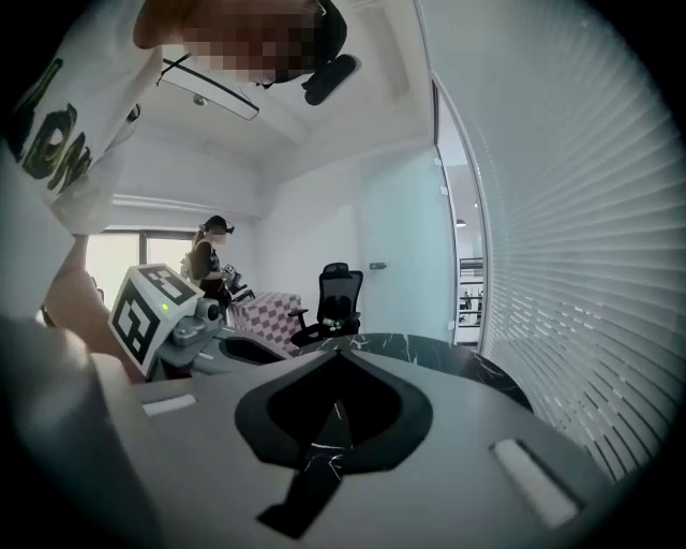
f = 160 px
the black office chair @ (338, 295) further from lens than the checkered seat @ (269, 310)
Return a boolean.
True
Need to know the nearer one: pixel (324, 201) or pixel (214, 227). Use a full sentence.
Pixel (324, 201) and pixel (214, 227) differ in depth, and the closer of them is pixel (214, 227).
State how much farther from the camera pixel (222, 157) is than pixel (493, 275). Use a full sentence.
The extra depth of pixel (222, 157) over pixel (493, 275) is 155 cm.
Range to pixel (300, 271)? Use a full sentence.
The estimated depth of pixel (300, 271) from the camera is 237 cm.
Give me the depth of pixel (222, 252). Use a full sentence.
Pixel (222, 252) sits 234 cm from the camera.
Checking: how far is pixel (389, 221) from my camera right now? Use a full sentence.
In camera coordinates, pixel (389, 221) has a depth of 175 cm.
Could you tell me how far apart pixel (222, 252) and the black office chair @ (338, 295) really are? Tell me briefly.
Straight-line distance, pixel (222, 252) to the black office chair @ (338, 295): 214 cm.
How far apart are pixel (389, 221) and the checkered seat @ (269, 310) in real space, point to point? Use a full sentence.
The direct distance between pixel (389, 221) and the checkered seat @ (269, 310) works out to 155 cm.
